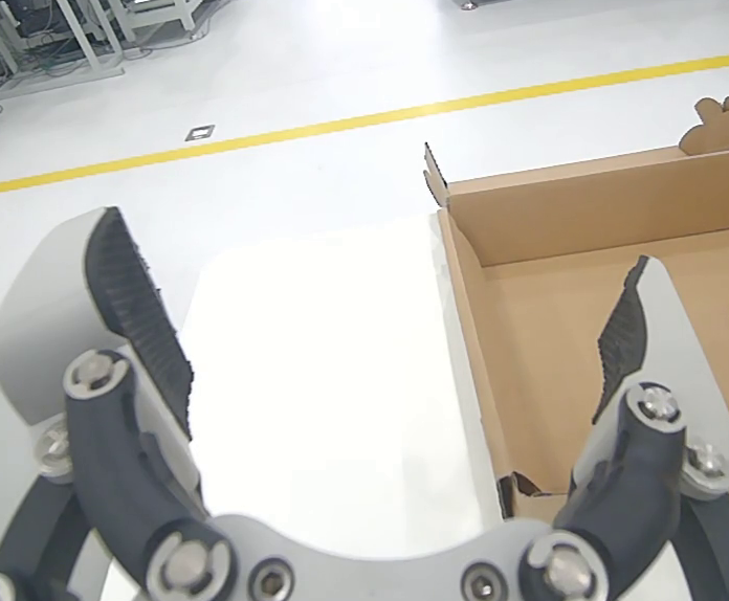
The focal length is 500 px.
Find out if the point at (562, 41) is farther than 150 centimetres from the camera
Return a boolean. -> true
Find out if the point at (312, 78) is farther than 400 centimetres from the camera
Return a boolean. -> false
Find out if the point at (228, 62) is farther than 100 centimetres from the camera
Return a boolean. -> true
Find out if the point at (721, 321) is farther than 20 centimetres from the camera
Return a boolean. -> true
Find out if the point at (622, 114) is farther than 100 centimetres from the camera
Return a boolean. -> true
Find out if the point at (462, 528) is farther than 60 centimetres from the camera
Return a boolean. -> false
